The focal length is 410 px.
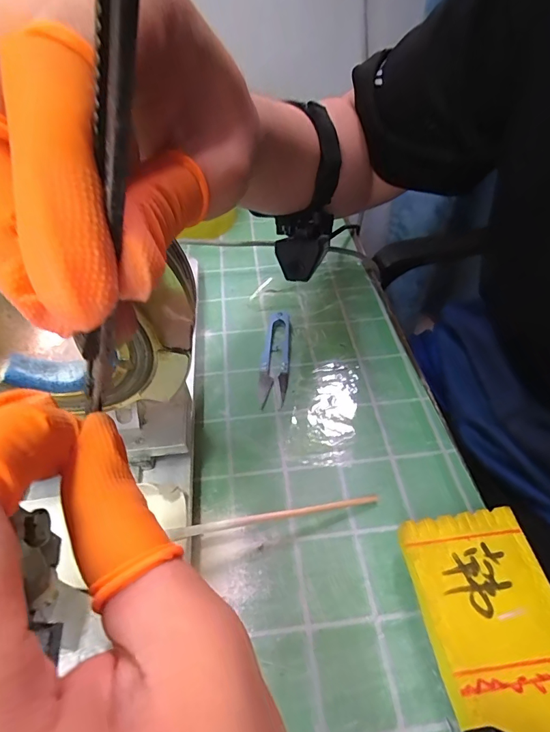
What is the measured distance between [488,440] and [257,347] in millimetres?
216

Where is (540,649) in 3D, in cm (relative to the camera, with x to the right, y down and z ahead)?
(12.9, 13.8, 19.7)

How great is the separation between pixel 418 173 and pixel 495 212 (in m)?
0.067

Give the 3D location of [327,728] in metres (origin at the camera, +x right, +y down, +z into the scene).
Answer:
(0.026, 0.177, 0.198)

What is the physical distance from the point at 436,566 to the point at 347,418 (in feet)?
0.392

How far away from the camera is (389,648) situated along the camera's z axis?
0.217 m

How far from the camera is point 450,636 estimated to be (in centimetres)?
20.0

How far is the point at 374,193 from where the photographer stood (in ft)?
1.184

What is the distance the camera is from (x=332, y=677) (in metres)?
0.210

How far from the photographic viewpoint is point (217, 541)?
0.257 metres

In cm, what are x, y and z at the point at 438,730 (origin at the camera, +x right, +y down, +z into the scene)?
(7.9, 17.6, 19.5)

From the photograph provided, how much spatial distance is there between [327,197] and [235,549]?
25.2 cm

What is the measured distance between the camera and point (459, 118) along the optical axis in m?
0.278

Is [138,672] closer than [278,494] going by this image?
Yes

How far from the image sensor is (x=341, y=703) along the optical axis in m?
0.204

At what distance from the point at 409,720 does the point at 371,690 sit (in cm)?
2.0

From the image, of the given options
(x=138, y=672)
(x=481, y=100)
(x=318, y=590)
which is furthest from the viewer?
(x=481, y=100)

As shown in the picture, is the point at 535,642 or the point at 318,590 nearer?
the point at 535,642

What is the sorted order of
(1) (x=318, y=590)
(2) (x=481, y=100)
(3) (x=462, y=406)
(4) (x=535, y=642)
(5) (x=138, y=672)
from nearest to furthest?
(5) (x=138, y=672) → (4) (x=535, y=642) → (1) (x=318, y=590) → (2) (x=481, y=100) → (3) (x=462, y=406)

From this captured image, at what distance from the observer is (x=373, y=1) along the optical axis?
50.2cm

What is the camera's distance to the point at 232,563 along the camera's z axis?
0.817 feet

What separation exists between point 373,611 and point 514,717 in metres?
0.072

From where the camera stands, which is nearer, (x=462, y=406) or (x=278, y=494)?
(x=278, y=494)
